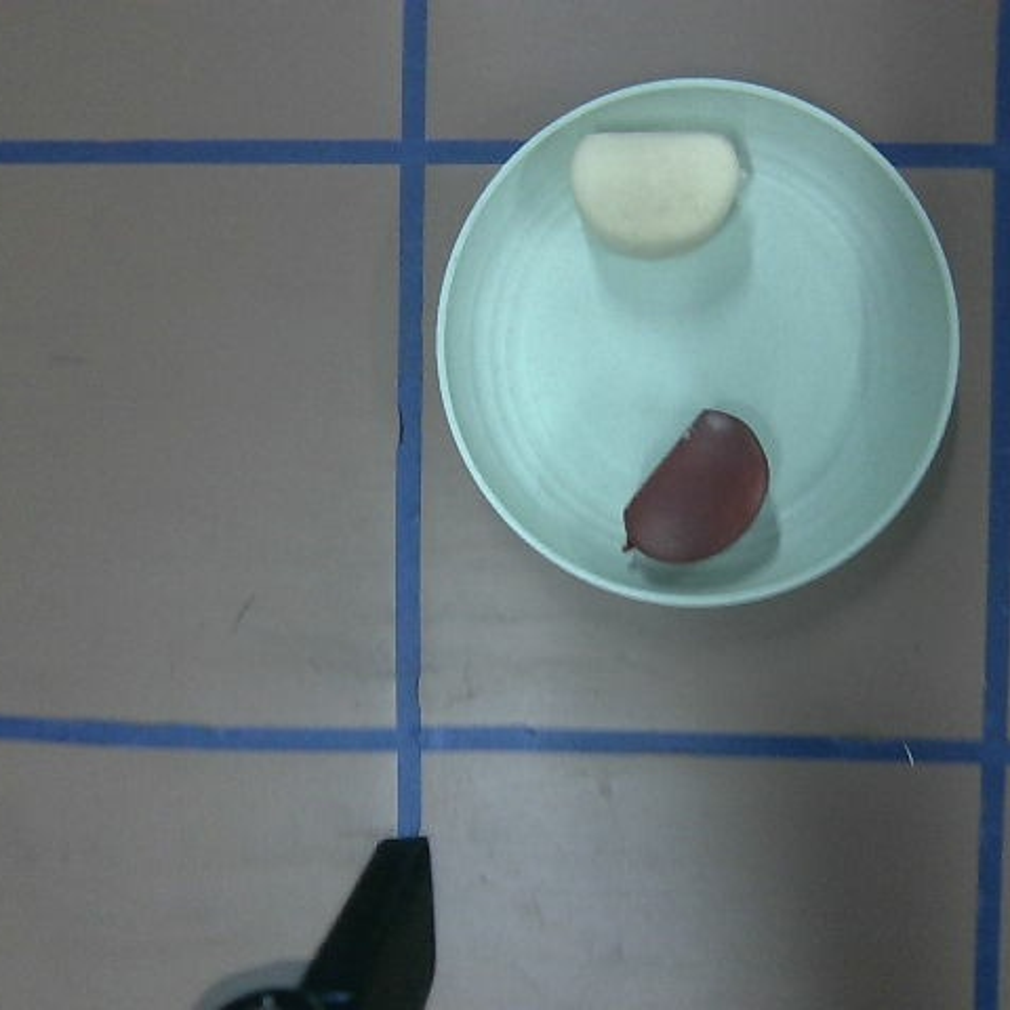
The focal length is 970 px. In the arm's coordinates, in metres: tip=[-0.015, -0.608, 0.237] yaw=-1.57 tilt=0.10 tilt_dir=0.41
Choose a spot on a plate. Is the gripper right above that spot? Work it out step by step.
Plate: pixel (806, 325)
Going straight down, the gripper lands at: (701, 638)
Gap right in the image: about 0.045 m
Gap up in the image: about 0.128 m
Image right, in the arm's axes = (cos(yaw), sin(yaw)) = (cos(-1.57), sin(-1.57)) = (0.001, -1.000)
Image up, in the arm's axes = (-sin(yaw), cos(yaw)) = (1.000, 0.001)
Move = gap right * image right + gap up * image up = 0.045 * (0.001, -1.000) + 0.128 * (1.000, 0.001) = (0.128, -0.045) m
New position = tip + move = (-0.015, -0.608) + (0.128, -0.045) = (0.113, -0.653) m
Distance to move = sqrt(0.128^2 + (-0.045)^2) = 0.136 m
Lined up (within 0.02 m)? 0.136 >= 0.02, so no
